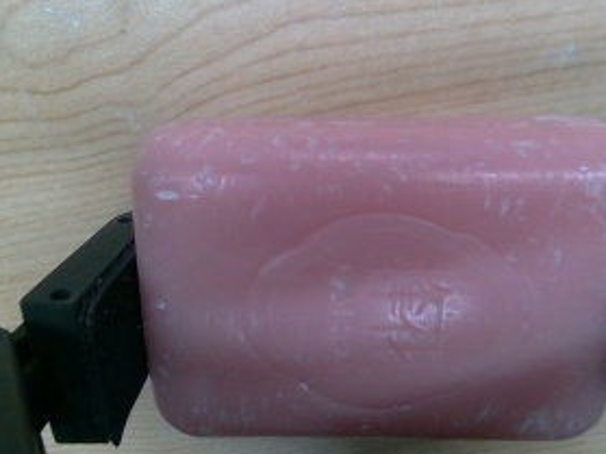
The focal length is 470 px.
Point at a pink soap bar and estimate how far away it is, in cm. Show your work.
Pixel: (387, 261)
Edges: (394, 120), (394, 433)
Span in pixels = 433 - 120 = 313 px
Real span ≈ 4.6 cm
Distance = focal length × real span / span in pixels = 470 × 4.6 / 313 = 6.9 cm
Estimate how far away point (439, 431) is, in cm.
7.2
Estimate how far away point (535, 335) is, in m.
0.07
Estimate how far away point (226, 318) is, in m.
0.07
